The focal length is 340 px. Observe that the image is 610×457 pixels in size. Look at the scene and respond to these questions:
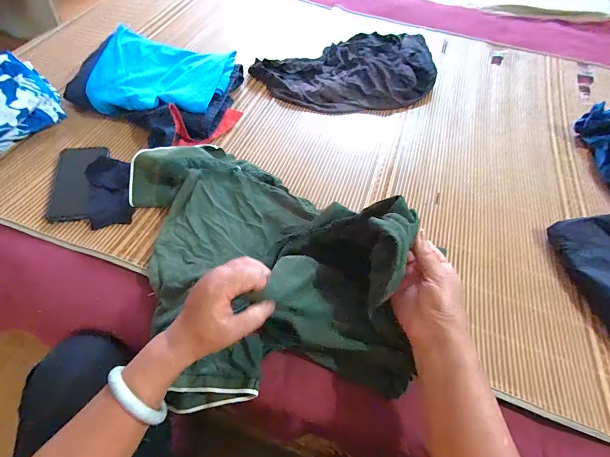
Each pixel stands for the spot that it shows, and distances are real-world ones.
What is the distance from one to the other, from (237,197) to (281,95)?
326mm

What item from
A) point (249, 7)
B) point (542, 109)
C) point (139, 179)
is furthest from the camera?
point (249, 7)

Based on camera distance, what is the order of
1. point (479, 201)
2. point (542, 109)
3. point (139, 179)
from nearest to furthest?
point (139, 179) < point (479, 201) < point (542, 109)

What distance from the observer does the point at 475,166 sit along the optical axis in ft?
2.35

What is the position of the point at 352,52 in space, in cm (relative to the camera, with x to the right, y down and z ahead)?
(11.5, -43.8, 85.9)

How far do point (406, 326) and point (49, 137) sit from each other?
0.66 metres

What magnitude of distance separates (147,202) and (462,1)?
1.27m

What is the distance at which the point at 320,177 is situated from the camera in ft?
2.13

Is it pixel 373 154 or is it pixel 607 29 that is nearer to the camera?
pixel 373 154

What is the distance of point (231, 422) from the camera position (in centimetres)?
71.1

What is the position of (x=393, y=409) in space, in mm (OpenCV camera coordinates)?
(105, 218, 420)

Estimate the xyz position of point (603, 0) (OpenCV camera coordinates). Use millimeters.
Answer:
(1000, -769, 1212)

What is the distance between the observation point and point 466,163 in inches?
28.18

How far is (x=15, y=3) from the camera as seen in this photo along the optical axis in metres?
1.23

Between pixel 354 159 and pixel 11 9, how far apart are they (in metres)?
1.50

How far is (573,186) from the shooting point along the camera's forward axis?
0.72 metres

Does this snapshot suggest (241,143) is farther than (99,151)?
Yes

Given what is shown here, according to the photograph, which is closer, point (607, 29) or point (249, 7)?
point (249, 7)

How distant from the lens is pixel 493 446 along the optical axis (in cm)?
30.8

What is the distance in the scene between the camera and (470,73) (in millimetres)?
919

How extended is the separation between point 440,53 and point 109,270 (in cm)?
96.1

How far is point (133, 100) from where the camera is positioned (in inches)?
24.21

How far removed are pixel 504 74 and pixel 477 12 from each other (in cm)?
41.2
